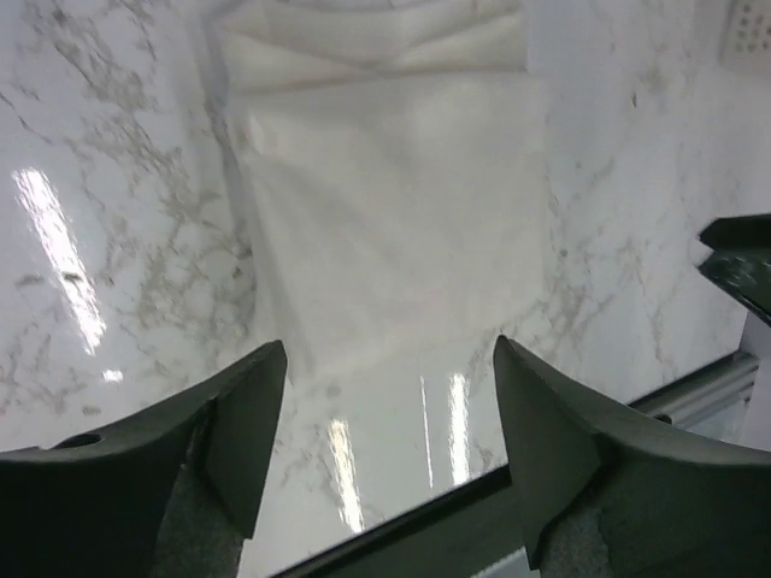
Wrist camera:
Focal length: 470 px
- If the right side of the image is trimmed away right up to the gripper, is the marble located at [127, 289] removed?
= no
- Which side of the marble is its far side from the gripper, right or left, as the camera sees it?
= left
